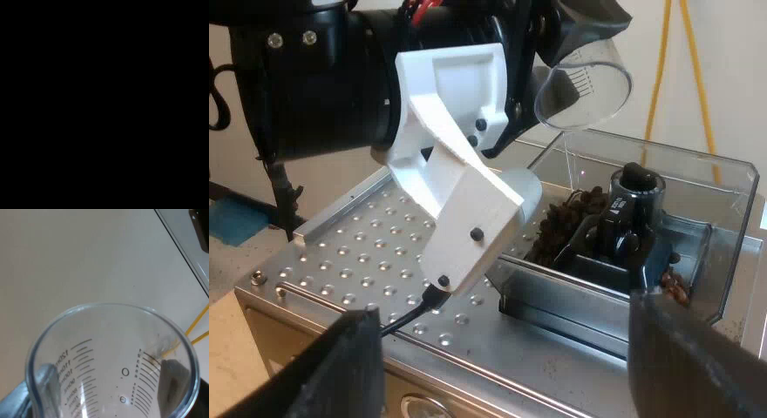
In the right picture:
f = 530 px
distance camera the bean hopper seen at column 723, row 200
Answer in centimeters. 36.4 cm
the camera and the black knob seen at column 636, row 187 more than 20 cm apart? yes
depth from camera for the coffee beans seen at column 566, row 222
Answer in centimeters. 36.8 cm
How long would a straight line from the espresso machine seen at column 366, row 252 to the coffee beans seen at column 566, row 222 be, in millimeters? 142 mm
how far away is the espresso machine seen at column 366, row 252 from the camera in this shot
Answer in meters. 0.378 m
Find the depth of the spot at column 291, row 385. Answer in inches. 3.2 in
